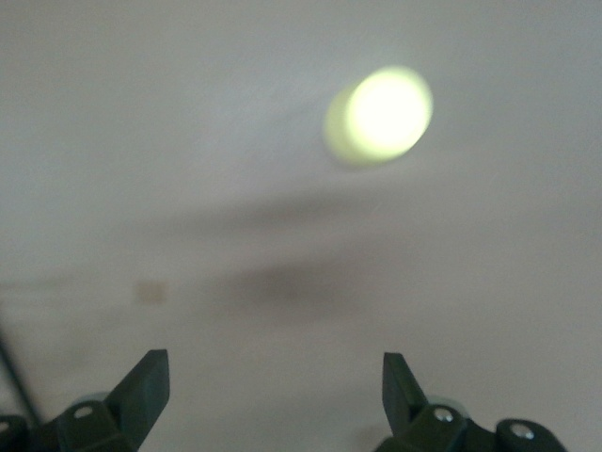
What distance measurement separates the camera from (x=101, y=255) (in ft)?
1.14

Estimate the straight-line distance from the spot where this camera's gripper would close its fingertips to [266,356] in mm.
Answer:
220

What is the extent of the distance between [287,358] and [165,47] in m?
0.31

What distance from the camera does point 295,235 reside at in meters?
0.35

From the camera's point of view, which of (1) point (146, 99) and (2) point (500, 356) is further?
(2) point (500, 356)

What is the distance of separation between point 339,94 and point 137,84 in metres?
0.18

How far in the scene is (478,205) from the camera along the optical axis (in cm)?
34.2

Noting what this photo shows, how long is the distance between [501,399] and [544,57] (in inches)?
13.31

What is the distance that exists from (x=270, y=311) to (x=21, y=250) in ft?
0.81

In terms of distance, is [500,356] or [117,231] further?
[500,356]

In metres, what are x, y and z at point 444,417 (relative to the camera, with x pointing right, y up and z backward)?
(0.040, -0.054, -0.102)

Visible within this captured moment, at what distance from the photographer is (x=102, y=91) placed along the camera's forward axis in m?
0.32

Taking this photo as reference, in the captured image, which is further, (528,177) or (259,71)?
(528,177)

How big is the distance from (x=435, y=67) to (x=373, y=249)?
0.17m

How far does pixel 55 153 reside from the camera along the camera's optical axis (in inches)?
12.92

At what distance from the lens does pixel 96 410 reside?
10.8 centimetres

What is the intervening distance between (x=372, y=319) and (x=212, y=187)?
20.1cm

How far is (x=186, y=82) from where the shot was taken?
0.32m

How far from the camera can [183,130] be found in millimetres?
326

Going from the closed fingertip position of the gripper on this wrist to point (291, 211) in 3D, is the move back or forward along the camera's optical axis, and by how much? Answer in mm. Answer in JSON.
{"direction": "forward", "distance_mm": 178}

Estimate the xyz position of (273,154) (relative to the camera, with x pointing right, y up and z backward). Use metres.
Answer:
(-0.027, 0.066, -0.331)

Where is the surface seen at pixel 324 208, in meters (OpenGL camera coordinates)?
(0.020, 0.018, -0.341)

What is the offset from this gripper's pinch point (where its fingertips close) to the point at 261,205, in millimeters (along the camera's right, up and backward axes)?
(-29, 80, -176)

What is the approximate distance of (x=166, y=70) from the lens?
316mm

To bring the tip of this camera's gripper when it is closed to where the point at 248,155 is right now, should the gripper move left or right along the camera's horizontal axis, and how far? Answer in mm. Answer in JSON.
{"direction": "left", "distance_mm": 39}
